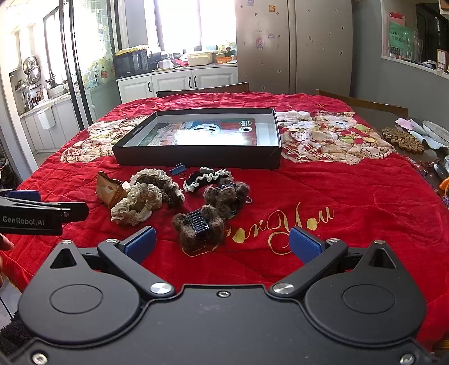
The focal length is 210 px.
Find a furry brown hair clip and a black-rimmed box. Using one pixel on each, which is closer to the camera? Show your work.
Furry brown hair clip: pixel (200, 228), depth ≈ 21.7 cm
Black-rimmed box: pixel (215, 137), depth ≈ 44.7 cm
Compare the depths: 21.7 < 44.7
Closer: furry brown hair clip
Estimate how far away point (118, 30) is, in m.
1.853
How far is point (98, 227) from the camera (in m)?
0.252
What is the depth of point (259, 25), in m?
1.210
